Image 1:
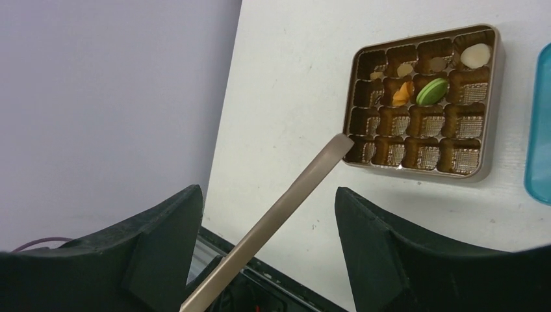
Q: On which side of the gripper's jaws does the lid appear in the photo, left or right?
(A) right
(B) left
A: A
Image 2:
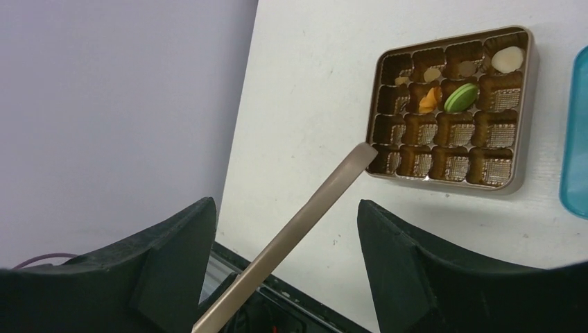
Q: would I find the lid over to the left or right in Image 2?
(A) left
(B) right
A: B
